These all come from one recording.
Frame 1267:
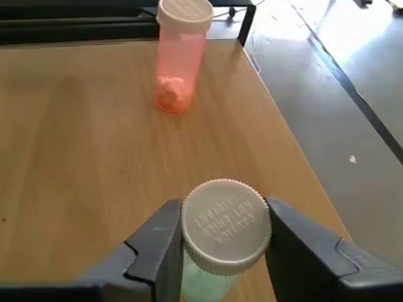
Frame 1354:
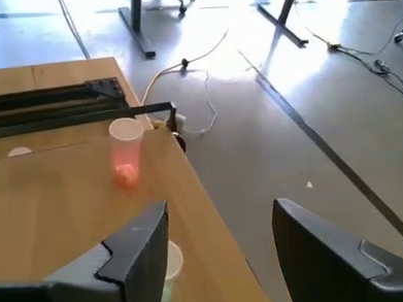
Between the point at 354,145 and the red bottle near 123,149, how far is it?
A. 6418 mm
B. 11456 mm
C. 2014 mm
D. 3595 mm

C

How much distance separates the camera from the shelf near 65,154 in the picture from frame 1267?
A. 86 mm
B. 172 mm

B

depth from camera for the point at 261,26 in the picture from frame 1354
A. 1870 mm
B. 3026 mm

B

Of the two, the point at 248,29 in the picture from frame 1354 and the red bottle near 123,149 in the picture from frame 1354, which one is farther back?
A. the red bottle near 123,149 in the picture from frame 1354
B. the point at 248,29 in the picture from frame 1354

B

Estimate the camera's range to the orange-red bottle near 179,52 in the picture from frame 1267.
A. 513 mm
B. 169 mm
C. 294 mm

B

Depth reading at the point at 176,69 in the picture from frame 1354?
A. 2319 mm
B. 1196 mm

A

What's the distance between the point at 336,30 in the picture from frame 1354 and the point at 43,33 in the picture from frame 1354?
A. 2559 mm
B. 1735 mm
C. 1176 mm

A

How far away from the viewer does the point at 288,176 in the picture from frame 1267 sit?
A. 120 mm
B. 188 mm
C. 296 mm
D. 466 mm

B

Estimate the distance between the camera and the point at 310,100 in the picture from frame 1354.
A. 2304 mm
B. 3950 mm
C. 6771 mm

A

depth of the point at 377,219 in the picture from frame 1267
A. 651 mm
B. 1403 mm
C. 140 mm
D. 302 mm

B

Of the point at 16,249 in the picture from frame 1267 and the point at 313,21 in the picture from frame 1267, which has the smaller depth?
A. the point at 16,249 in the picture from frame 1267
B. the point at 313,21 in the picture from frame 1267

A

